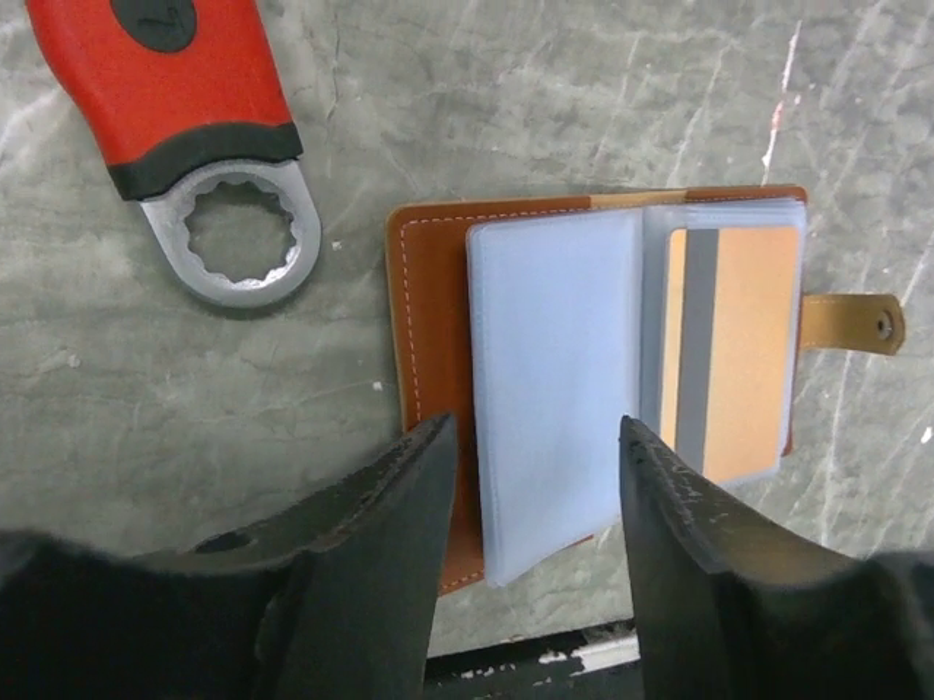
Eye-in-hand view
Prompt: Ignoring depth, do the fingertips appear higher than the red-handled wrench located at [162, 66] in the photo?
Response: No.

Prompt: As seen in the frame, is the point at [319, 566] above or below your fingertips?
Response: Below.

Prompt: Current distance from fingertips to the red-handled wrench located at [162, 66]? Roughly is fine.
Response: 102 mm.

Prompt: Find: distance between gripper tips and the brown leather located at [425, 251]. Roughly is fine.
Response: 48 mm.

